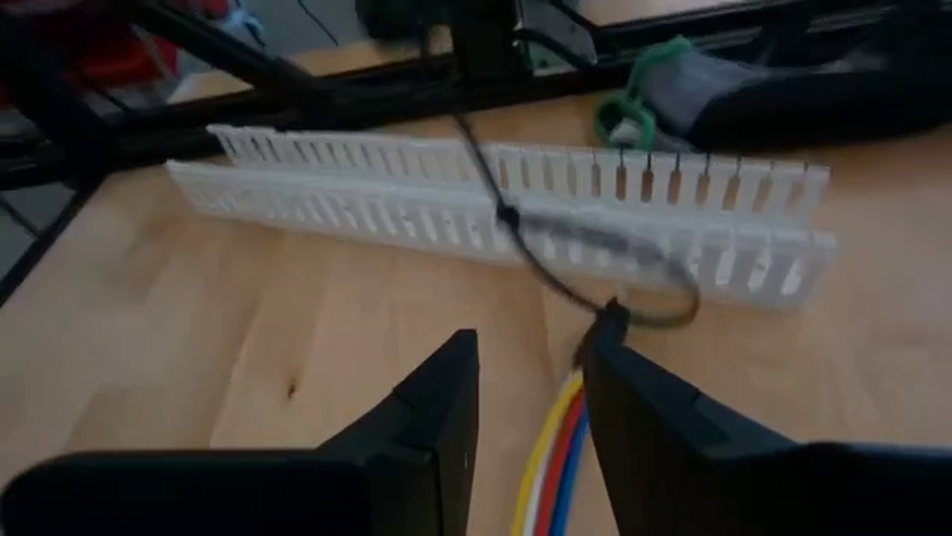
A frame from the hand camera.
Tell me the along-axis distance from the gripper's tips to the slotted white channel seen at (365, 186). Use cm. 18.6 cm ahead.
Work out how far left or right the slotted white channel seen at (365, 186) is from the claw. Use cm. 7.8 cm to the left.
